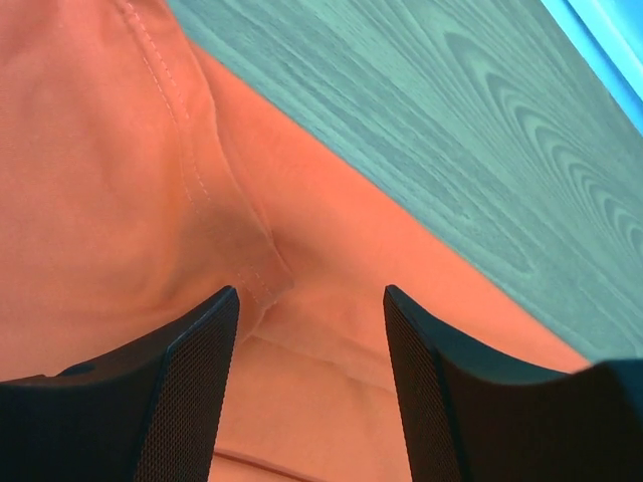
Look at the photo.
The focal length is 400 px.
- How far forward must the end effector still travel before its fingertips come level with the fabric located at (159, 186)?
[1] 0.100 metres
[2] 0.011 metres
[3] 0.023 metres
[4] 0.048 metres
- [4]
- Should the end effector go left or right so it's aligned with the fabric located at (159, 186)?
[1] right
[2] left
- [2]
